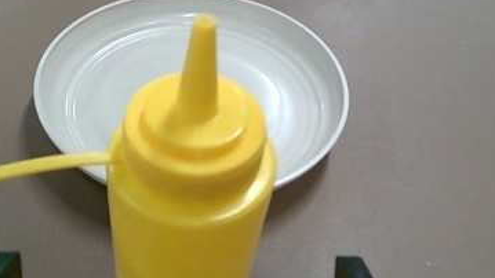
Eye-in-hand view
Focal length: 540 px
The yellow squeeze bottle doesn't move. Which way, right or left, does the beige plate at <305, 86> need to travel in the image to reach it?
Answer:
left
To be at the yellow squeeze bottle, must the beige plate at <305, 86> go farther from the camera or closer to it?
Answer:
closer
The beige plate at <305, 86> remains still. In the picture, must the yellow squeeze bottle travel down or up to get to it?
Answer:
up
